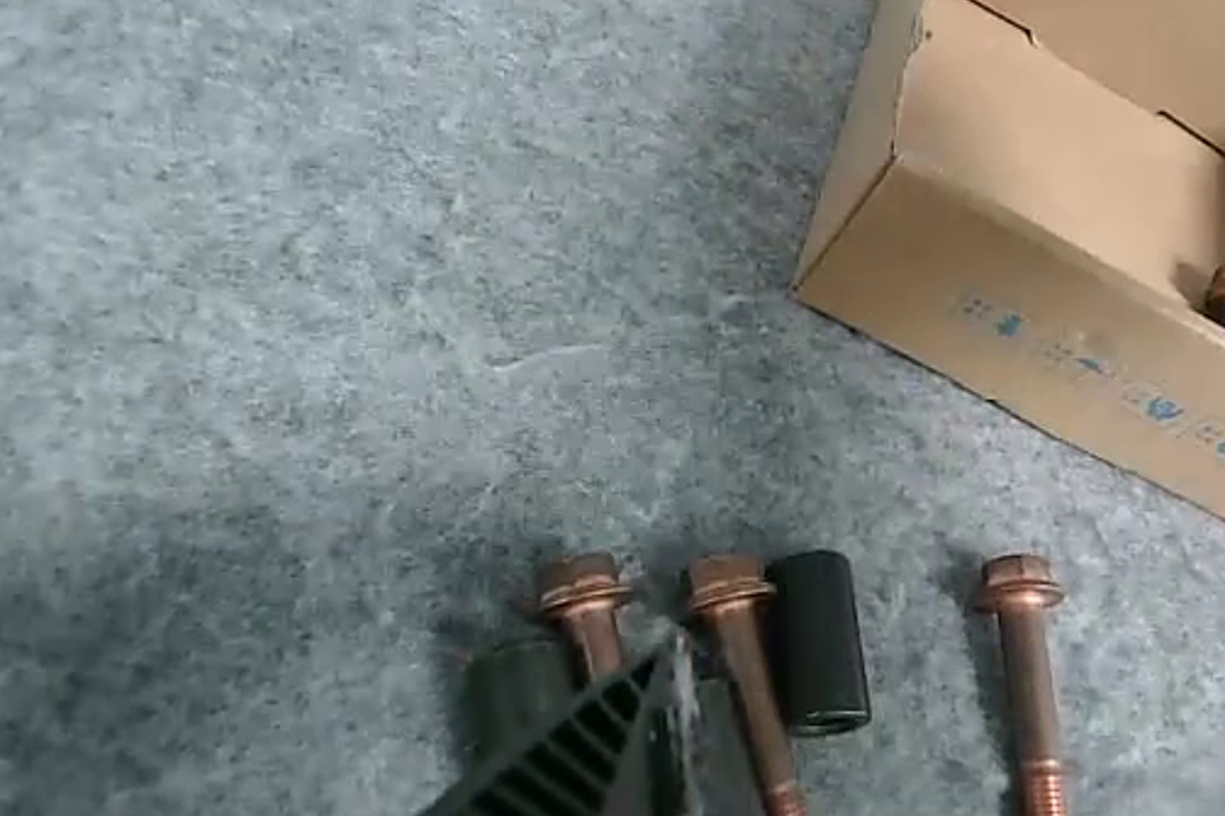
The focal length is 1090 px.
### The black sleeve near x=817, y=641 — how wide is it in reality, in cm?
1.8 cm

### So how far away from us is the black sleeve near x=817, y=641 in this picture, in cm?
20.7 cm

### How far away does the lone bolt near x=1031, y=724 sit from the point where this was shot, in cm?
22.6 cm

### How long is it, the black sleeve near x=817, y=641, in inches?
1.4 in

